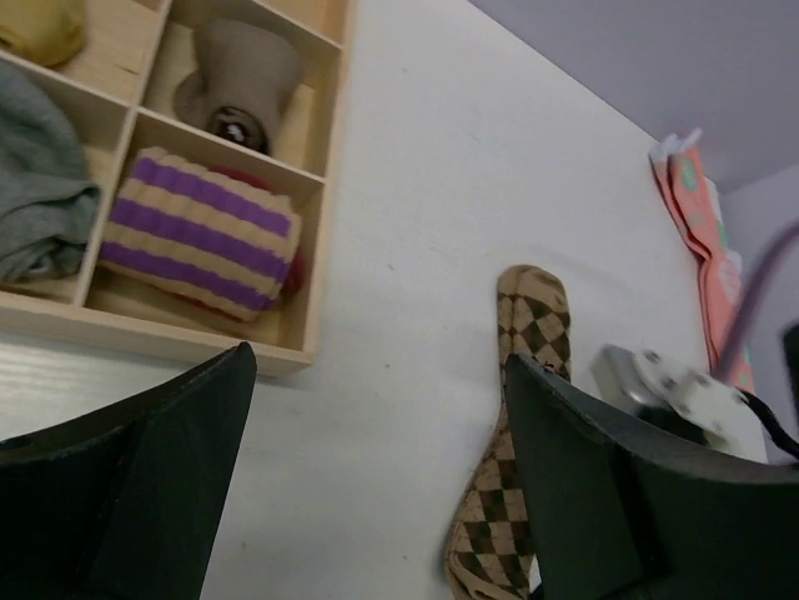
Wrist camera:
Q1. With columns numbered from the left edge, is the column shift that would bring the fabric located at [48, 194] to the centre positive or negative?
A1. positive

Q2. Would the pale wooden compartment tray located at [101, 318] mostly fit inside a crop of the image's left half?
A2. yes

